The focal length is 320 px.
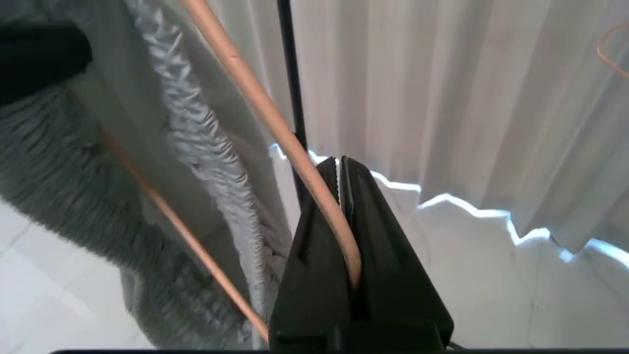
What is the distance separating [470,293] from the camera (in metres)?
1.126

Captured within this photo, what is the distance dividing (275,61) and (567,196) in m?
1.260

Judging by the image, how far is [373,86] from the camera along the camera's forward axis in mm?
1302

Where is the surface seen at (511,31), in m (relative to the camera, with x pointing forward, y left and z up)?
(0.909, -0.580, 0.419)

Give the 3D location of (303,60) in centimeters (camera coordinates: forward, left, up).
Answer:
(138.5, 3.7, 50.6)

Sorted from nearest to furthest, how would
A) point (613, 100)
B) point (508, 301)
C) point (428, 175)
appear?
point (613, 100)
point (508, 301)
point (428, 175)

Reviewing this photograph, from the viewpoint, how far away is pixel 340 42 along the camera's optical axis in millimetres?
1215

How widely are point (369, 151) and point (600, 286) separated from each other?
1.001 m

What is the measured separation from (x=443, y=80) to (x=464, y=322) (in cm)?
83.2

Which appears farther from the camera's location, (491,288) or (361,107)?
(361,107)

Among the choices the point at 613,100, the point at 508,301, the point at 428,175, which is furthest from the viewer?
the point at 428,175

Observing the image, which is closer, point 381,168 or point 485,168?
point 485,168

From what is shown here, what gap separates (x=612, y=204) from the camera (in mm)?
983

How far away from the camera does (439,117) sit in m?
1.208

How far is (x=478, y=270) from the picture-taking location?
3.886 ft

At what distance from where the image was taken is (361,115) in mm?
1423

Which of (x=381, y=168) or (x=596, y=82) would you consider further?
(x=381, y=168)

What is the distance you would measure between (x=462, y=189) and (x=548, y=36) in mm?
668

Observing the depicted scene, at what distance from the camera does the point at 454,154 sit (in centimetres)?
129.3

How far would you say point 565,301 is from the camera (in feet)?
3.498

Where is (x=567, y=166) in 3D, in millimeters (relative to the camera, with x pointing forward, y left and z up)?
(1026, -840, 32)

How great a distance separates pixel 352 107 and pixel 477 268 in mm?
818

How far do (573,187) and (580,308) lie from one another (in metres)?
0.407
